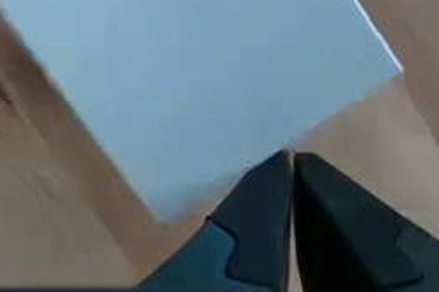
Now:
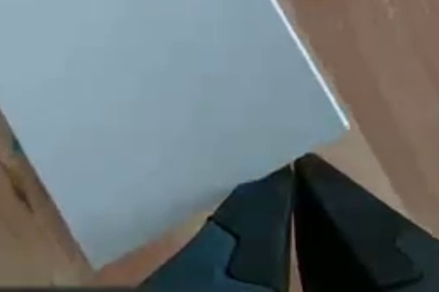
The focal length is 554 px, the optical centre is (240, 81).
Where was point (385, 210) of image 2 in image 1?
on the gripper
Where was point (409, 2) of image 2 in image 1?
out of view
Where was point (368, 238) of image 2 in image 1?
on the gripper
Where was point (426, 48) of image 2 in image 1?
out of view
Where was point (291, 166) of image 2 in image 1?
on the gripper
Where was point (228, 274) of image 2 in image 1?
on the gripper
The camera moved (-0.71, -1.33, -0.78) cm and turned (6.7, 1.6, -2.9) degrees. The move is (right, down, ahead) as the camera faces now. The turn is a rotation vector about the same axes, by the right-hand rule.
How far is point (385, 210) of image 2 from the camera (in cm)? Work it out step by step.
In image 1: it moves with the camera, so can't triangulate
Depth ≈ 7.7 cm
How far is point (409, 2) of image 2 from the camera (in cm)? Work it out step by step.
In image 1: out of view, so can't triangulate
Depth ≈ 14.8 cm
